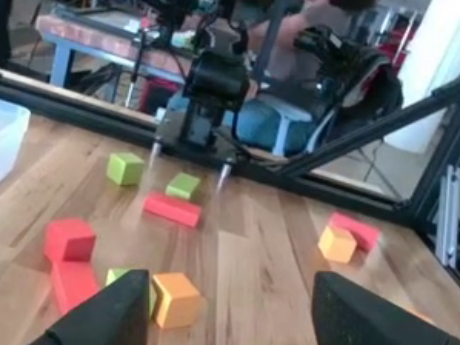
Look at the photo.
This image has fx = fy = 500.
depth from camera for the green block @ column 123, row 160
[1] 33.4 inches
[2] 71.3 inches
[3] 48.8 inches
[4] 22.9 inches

4

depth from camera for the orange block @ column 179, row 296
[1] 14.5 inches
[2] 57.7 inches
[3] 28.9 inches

1

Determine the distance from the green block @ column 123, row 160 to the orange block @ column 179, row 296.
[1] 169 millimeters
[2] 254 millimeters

2

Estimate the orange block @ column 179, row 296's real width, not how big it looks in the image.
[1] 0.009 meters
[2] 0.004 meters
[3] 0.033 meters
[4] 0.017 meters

3

